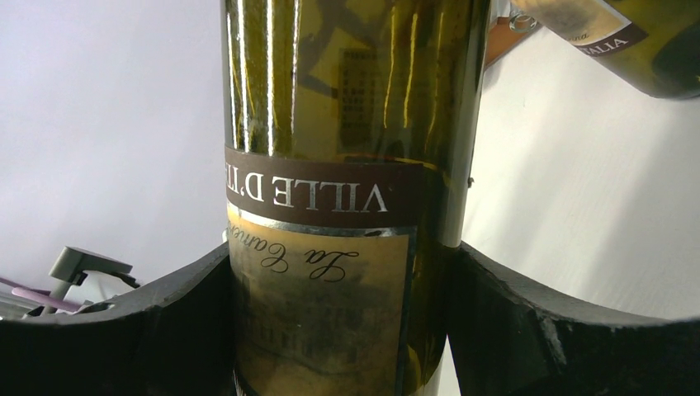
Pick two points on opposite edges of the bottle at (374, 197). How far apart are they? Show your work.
Actual span ≈ 6.4 cm
Edges: (227, 197), (465, 197)
Apparent span = 465 − 227 = 238 px
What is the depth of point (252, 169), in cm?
8.4
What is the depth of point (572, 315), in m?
0.06
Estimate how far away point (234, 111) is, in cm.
8.7
